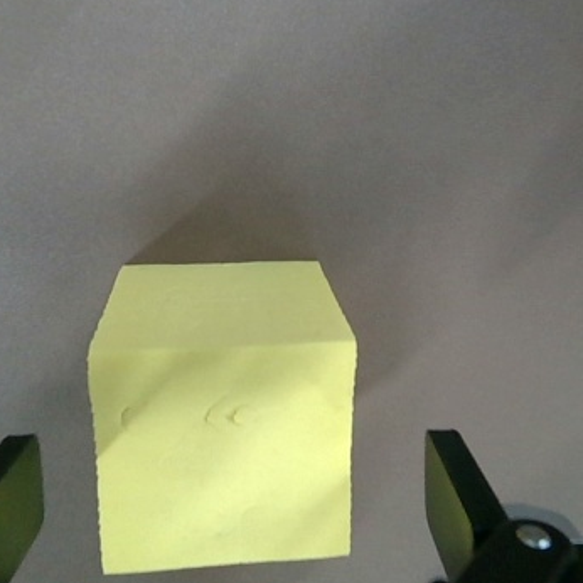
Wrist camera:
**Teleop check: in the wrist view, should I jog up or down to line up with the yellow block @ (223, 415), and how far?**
up: 1.3 centimeters

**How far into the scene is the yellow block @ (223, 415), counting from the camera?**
15.0 centimeters

